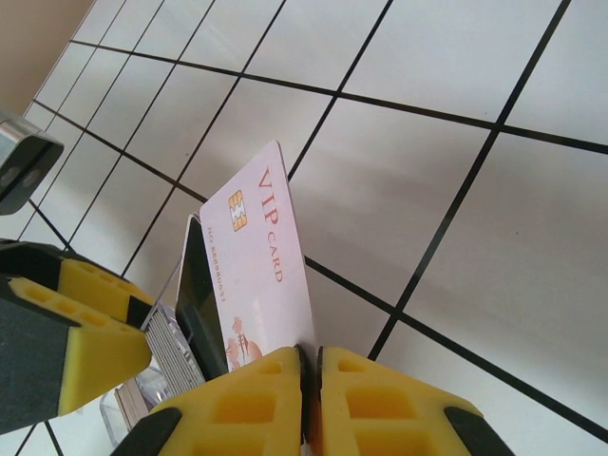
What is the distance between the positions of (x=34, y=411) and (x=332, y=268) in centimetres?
13.8

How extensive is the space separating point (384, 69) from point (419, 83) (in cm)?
2.7

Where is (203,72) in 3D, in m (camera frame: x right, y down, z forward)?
(-0.087, -0.139, 0.325)

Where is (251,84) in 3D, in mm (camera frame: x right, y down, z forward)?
(-40, -113, 285)

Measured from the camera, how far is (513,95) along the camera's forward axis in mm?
178

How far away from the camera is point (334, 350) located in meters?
0.09

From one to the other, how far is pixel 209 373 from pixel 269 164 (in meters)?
0.08

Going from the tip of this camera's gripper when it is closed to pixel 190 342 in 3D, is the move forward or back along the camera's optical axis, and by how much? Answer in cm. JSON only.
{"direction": "forward", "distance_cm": 5.6}

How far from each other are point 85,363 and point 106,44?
0.46 m

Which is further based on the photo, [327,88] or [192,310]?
[327,88]

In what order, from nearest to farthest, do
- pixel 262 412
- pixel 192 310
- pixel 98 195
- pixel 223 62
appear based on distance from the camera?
pixel 262 412 → pixel 192 310 → pixel 223 62 → pixel 98 195

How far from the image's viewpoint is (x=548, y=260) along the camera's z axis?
0.15 m

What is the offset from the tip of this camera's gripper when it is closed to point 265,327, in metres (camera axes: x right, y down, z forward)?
(-0.013, -0.008, 0.010)

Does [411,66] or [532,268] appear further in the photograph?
[411,66]

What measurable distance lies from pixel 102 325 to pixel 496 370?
162mm

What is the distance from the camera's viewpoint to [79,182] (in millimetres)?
376

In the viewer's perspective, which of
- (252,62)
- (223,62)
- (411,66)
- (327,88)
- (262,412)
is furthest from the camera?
(223,62)

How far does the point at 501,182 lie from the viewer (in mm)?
168

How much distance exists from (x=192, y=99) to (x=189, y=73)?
0.114ft

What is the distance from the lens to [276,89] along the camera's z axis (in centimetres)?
26.7

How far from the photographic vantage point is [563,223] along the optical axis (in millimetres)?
150

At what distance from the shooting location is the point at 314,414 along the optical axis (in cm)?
8.5

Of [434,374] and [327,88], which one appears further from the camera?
[327,88]

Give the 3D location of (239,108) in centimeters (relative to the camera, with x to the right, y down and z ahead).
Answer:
(-4.8, -9.3, 28.2)

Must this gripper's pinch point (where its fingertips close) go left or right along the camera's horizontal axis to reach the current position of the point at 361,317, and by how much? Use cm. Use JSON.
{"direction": "right", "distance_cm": 2.6}

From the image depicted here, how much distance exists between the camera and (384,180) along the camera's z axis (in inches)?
7.82

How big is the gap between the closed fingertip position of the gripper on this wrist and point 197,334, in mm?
67
